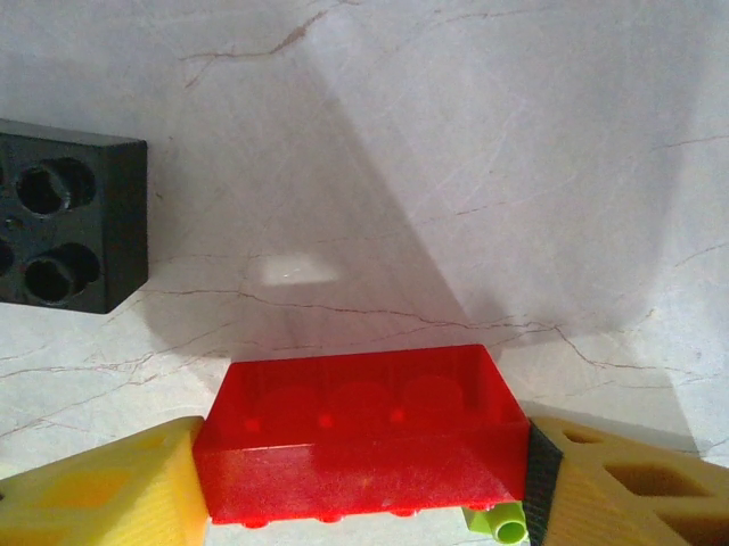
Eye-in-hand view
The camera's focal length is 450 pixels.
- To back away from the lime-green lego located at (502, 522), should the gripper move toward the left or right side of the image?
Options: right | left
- left
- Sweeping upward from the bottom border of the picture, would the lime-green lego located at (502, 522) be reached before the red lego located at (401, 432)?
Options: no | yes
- yes
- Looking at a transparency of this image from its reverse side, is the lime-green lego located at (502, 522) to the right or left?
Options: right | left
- left
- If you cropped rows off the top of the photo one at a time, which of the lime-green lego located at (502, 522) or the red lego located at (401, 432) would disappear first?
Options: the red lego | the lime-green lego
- the red lego
